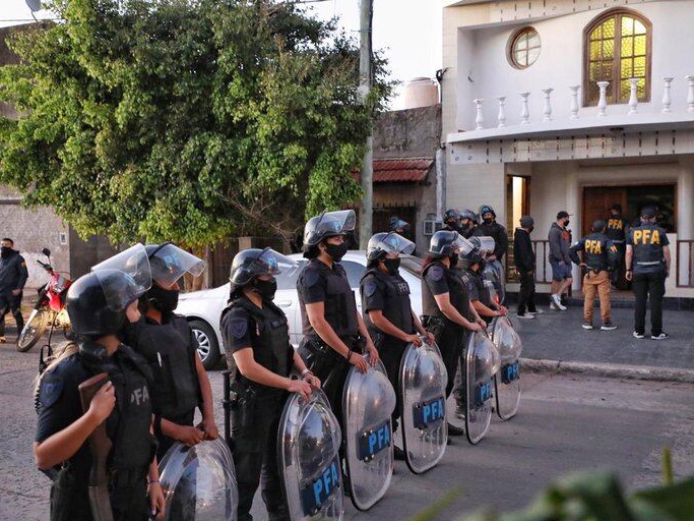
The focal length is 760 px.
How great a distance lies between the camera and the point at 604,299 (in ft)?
35.7

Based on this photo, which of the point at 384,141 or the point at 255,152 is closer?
the point at 255,152

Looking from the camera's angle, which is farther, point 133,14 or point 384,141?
point 384,141

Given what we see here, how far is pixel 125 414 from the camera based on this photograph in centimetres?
266

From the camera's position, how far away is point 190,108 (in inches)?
461

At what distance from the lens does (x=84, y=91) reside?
1198cm

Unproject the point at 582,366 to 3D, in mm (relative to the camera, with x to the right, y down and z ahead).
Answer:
(2774, 1249, 8865)

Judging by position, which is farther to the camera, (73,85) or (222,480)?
(73,85)

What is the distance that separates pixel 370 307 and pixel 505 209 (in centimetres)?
972

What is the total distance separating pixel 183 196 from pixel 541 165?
291 inches

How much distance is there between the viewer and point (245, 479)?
3.86 m

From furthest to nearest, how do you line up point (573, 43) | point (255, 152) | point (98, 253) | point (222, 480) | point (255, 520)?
point (98, 253)
point (573, 43)
point (255, 152)
point (255, 520)
point (222, 480)

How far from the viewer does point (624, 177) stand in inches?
566

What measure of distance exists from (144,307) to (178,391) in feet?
1.39

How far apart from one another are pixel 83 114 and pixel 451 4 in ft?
23.6

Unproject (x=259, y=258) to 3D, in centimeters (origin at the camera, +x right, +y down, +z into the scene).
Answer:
(-47, -1, 406)

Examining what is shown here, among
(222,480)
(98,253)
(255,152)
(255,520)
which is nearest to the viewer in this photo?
(222,480)

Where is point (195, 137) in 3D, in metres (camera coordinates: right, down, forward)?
(-2.29, -1.86, 11.53)

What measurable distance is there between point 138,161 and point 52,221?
19.8ft

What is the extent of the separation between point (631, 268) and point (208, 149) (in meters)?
6.35

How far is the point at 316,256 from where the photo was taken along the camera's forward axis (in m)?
5.00

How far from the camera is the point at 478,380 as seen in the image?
19.7ft

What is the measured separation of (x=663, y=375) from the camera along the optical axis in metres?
8.43
